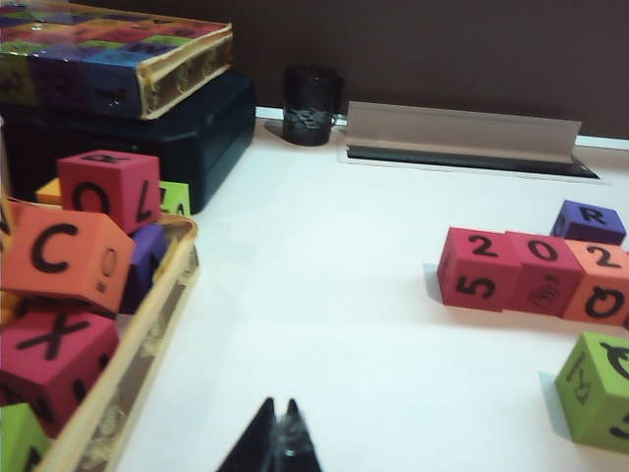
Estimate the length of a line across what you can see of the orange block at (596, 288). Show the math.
Actual size ~ 6.8 cm
Edge pixels: (595, 322), (598, 243)
Apparent size = sqrt((598 - 595)**2 + (322 - 243)**2) = 79 px
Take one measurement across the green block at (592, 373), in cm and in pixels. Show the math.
Actual size ~ 6.9 cm
Edge pixels: (592, 332), (592, 444)
Apparent size = 444 - 332 = 112 px
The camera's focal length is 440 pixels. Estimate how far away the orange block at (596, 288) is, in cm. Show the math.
Depth = focal length * actual size / apparent size = 440 * 6.8 / 79 = 37.9 cm
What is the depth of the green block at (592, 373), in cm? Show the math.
Depth = focal length * actual size / apparent size = 440 * 6.9 / 112 = 27.1 cm
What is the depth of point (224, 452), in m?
0.258
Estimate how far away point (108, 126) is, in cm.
42.1
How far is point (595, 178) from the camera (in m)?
0.654
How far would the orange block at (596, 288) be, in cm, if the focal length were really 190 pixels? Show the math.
Depth = focal length * actual size / apparent size = 190 * 6.8 / 79 = 16.4 cm
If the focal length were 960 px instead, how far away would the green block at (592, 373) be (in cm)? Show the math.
Depth = focal length * actual size / apparent size = 960 * 6.9 / 112 = 59.1 cm
